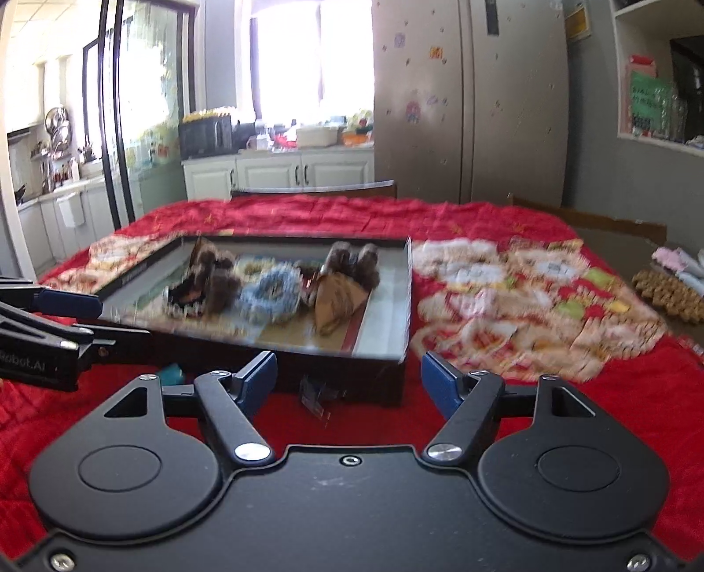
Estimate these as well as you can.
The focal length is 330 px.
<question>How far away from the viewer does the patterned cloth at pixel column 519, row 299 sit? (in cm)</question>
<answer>Roughly 31.0cm.</answer>
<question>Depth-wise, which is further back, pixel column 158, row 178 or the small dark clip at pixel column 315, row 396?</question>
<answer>Pixel column 158, row 178 is deeper.</answer>
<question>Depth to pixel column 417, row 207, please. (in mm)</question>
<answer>Roughly 607mm.</answer>
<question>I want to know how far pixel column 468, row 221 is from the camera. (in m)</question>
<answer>About 0.542m.</answer>
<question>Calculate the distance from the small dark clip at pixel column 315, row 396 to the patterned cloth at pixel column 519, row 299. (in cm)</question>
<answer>Somewhere around 23.5cm.</answer>
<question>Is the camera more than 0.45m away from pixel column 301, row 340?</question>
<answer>no</answer>
